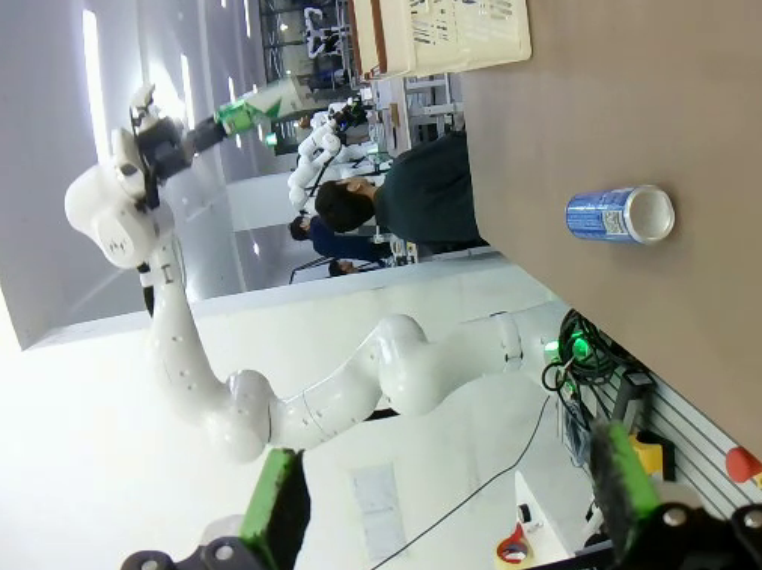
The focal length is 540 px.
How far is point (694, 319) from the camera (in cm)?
45.3
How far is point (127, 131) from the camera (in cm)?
66.9
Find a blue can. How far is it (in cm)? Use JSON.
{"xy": [622, 214], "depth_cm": 45.2}
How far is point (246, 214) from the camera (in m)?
5.64
